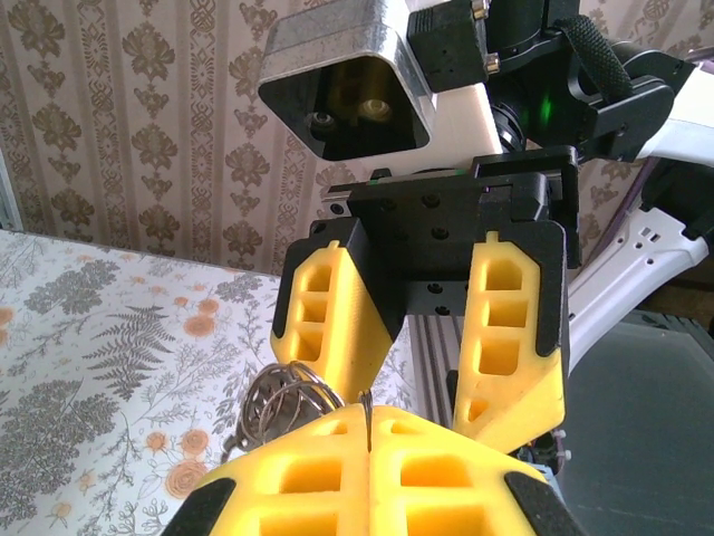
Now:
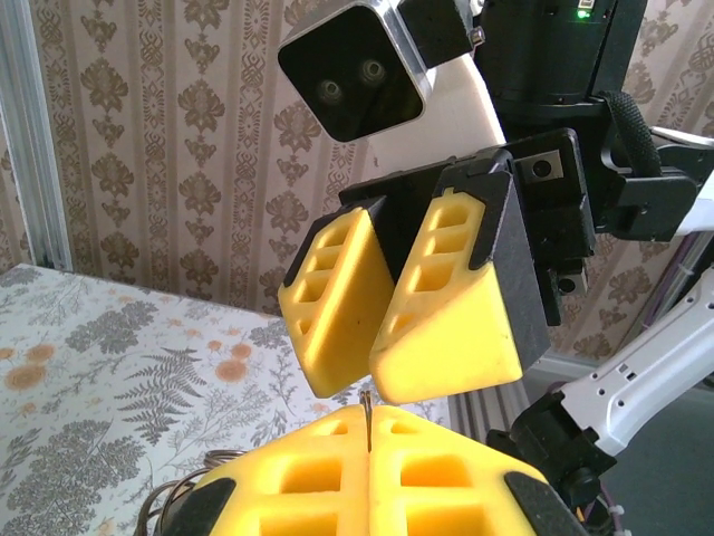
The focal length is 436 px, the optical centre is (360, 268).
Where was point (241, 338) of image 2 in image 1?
[207, 294]
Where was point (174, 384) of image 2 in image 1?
[143, 341]
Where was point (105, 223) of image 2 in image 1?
[54, 180]
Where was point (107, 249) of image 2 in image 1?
[59, 207]
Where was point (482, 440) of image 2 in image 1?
[442, 380]
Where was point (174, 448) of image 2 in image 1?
[148, 402]
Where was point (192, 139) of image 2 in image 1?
[142, 88]
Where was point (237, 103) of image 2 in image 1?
[187, 49]
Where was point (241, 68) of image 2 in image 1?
[190, 10]
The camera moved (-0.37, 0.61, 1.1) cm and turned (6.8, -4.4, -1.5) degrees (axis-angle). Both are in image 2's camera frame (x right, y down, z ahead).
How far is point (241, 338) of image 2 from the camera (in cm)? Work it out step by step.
Match in image 1: (207, 294)
Lens distortion: small
With the camera's turn undone = (207, 294) rotated by (-6.8, 4.4, 1.5) degrees = (241, 342)
Shift in y = 342 − 338 = 4 px, too small to triangulate
Estimated depth ≈ 64.7 cm
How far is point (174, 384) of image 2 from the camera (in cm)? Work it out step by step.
Match in image 1: (143, 341)
Lens distortion: small
With the camera's turn undone = (143, 341) rotated by (-6.8, 4.4, 1.5) degrees = (176, 387)
Shift in y = 387 − 384 = 3 px, too small to triangulate
Estimated depth ≈ 55.0 cm
